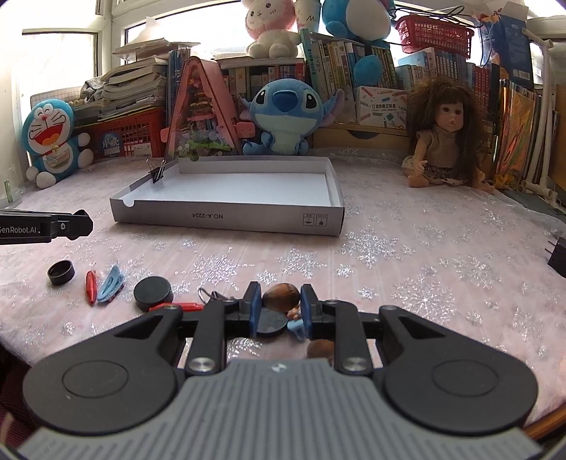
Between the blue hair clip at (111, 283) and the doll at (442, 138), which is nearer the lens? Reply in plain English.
Of the doll at (442, 138) and the blue hair clip at (111, 283), the camera is closer to the blue hair clip.
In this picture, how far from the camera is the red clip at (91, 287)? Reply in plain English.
As far as I can tell, the red clip at (91, 287) is 19.3 cm from the camera.
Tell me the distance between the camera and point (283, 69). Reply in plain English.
The depth at point (283, 69) is 55.6 cm.
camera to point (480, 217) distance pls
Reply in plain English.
The z-distance from the camera to point (480, 217) is 33.2 cm.
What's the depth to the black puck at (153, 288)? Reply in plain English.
The range from the camera to the black puck at (153, 288) is 19.4 cm.
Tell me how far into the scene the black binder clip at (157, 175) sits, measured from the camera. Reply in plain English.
The camera's distance to the black binder clip at (157, 175) comes out to 41.7 cm.
